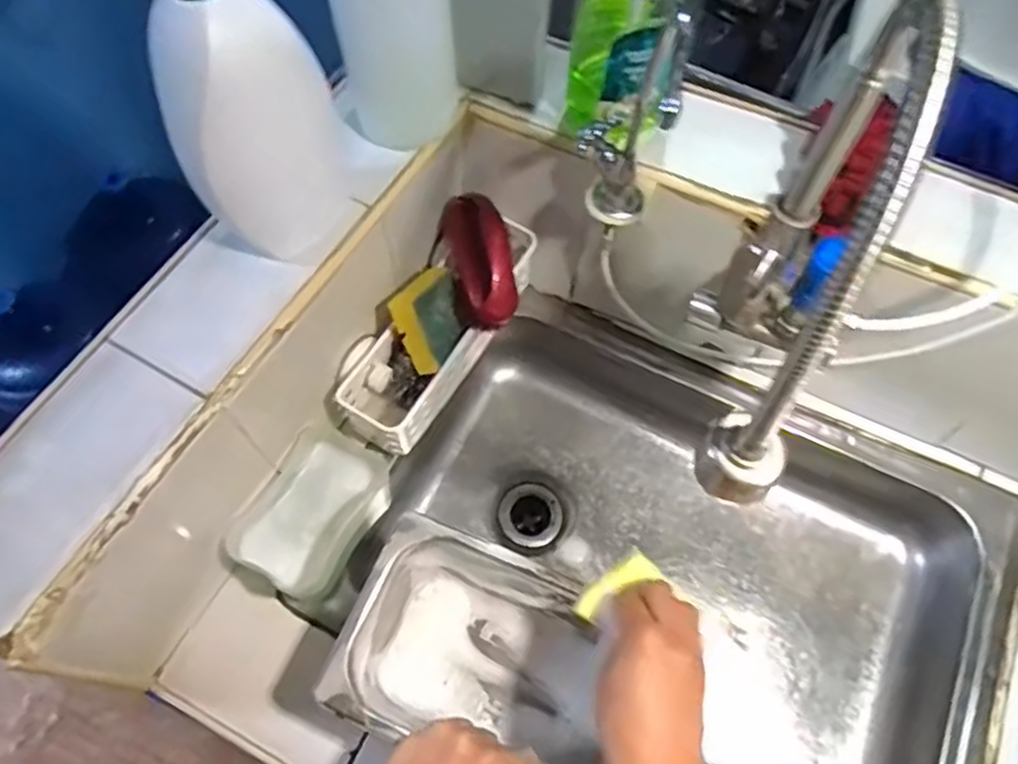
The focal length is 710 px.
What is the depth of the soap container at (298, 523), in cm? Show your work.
Opposite edges: (373, 450), (277, 590)
Physical span across the view ≈ 15.6 cm
Apparent span = √((373 − 277)² + (590 − 450)²) = 170 px
Distance from the camera = focal length × physical span ÷ apparent span = 710 × 15.6 ÷ 170 = 65.2 cm
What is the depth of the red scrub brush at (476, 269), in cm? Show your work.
Opposite edges: (454, 196), (500, 327)
Physical span across the view ≈ 12.9 cm
Apparent span = √((500 − 454)² + (327 − 196)²) = 139 px
Distance from the camera = focal length × physical span ÷ apparent span = 710 × 12.9 ÷ 139 = 65.9 cm
